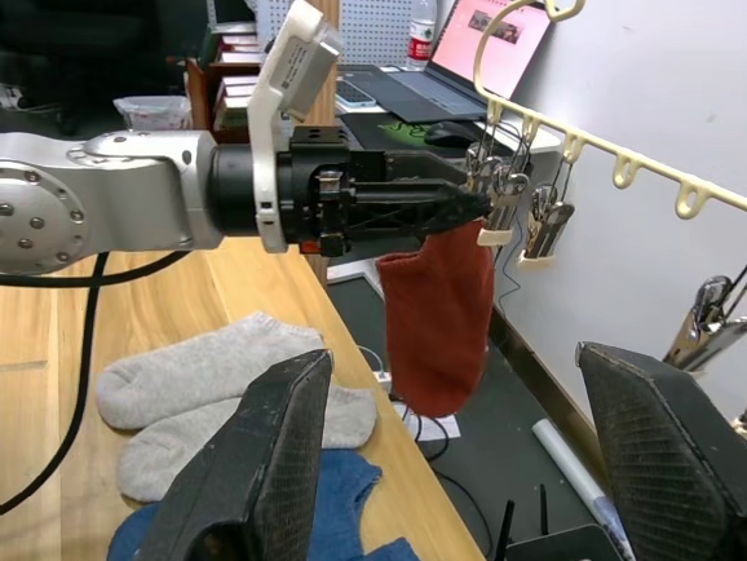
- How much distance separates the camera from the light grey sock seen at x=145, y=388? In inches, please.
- 15.2 in
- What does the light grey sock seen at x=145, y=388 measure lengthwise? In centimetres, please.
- 18.5 cm
